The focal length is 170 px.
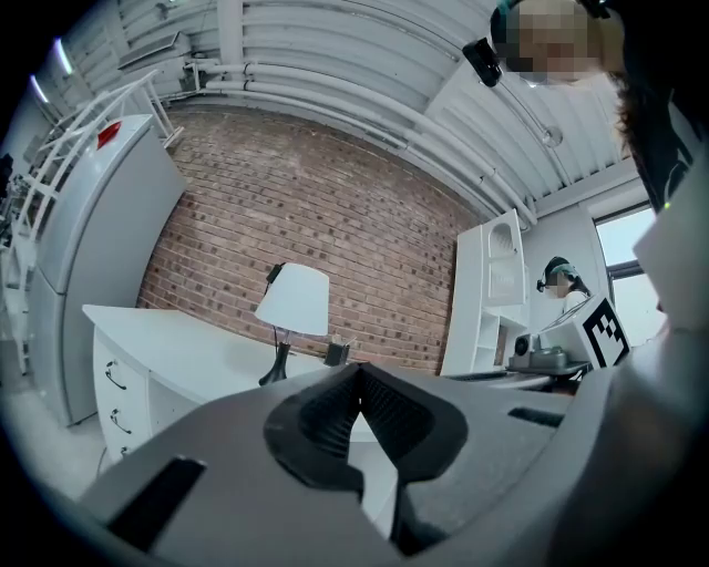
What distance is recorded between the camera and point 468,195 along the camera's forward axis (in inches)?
60.35

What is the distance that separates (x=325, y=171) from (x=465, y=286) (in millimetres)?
1352

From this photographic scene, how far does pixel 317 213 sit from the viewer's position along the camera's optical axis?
1.038m

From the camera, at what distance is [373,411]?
0.285 feet

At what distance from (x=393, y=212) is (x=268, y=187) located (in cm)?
92.0

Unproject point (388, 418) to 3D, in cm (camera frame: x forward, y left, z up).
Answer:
(7.5, -1.7, -7.5)

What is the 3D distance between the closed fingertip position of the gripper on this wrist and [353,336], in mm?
924

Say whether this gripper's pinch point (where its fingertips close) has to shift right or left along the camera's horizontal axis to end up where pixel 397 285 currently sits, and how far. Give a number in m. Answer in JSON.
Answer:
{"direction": "right", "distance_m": 0.274}

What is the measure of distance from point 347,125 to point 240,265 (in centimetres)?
149.7

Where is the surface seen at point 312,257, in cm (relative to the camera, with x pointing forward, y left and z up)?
(98.7, 26.1, 13.8)

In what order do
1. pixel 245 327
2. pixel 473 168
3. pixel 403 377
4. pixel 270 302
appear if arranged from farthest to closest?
pixel 473 168, pixel 245 327, pixel 270 302, pixel 403 377

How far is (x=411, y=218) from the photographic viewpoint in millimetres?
1270

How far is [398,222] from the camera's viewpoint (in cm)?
122.2

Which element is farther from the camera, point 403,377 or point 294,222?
point 294,222

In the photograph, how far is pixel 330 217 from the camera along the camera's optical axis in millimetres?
1062

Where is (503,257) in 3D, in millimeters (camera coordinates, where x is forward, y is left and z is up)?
(853, -932, 145)

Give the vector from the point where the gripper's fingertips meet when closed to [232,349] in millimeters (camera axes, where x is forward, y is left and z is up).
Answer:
(454, 516, -231)

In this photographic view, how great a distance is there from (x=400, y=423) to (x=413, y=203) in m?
1.514

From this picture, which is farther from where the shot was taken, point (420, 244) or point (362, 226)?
point (420, 244)

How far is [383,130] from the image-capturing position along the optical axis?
1.127 metres

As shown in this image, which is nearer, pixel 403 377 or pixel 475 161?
pixel 403 377

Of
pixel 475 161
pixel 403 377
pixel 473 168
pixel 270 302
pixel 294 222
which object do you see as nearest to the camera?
pixel 403 377

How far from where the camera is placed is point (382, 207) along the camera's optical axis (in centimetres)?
120.1

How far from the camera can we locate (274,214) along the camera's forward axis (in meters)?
0.951

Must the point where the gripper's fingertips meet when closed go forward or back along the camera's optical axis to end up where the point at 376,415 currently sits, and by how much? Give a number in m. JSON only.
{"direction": "back", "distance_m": 0.025}

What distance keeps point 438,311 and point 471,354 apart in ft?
1.333

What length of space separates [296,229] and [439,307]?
1171 mm
